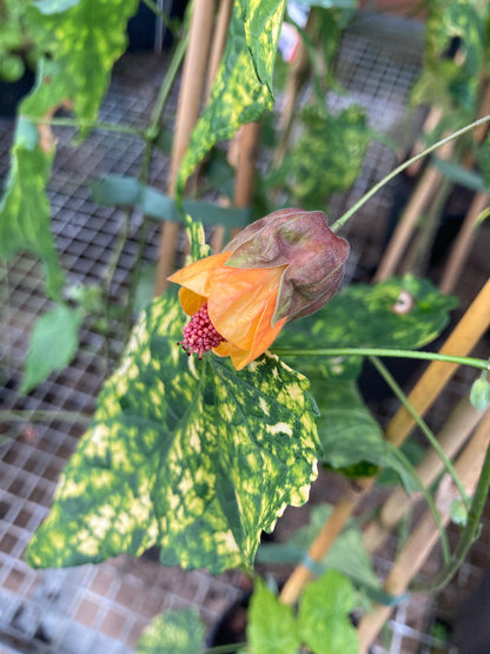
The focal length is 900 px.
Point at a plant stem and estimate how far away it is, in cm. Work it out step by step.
Position in the image: (419, 423)
Edge pixels: (372, 356), (469, 504)
Apparent size = sqrt((469 - 372)^2 + (504 - 356)^2) = 177 px
Physical size ≈ 5.4 cm
Depth = focal length * physical size / apparent size = 900 * 5.4 / 177 = 27.5 cm
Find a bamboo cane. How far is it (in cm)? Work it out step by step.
Position in the image: (424, 473)
Edge pixels: (365, 547), (474, 408)
Apparent size = sqrt((474 - 365)^2 + (547 - 408)^2) = 177 px
Physical size ≈ 5.5 cm
Depth = focal length * physical size / apparent size = 900 * 5.5 / 177 = 28.0 cm
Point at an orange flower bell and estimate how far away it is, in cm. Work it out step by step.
Position in the image: (260, 284)
Edge pixels: (180, 343), (331, 232)
Apparent size = sqrt((331 - 180)^2 + (343 - 232)^2) = 187 px
Physical size ≈ 4.2 cm
Depth = focal length * physical size / apparent size = 900 * 4.2 / 187 = 20.2 cm
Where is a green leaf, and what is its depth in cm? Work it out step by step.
Position in the image: (183, 457)
Edge pixels: (30, 561), (300, 375)
Apparent size = sqrt((300 - 30)^2 + (561 - 375)^2) = 328 px
Physical size ≈ 9.2 cm
Depth = focal length * physical size / apparent size = 900 * 9.2 / 328 = 25.2 cm
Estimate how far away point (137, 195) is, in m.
0.36
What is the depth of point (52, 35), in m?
0.33
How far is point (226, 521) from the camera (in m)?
0.25
